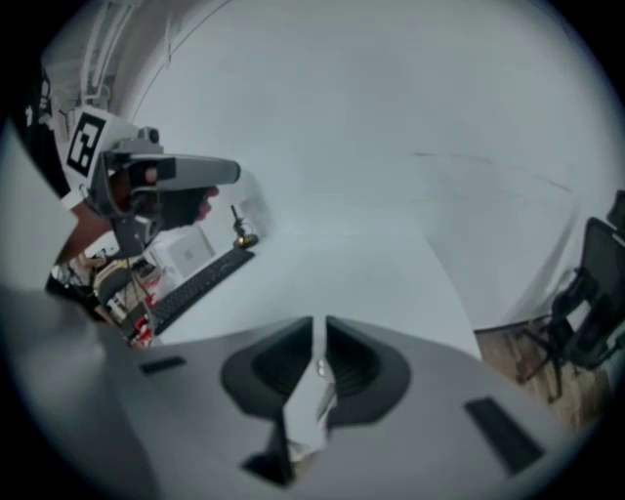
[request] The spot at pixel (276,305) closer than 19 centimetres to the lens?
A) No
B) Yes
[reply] A) No
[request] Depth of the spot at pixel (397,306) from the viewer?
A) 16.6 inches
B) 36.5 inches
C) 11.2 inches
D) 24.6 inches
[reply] C) 11.2 inches
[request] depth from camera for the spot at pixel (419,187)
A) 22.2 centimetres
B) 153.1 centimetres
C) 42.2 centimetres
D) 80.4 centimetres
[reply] C) 42.2 centimetres
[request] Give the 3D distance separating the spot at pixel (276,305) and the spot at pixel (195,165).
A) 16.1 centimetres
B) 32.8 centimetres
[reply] B) 32.8 centimetres
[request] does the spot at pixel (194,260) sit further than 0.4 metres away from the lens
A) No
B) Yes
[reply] B) Yes
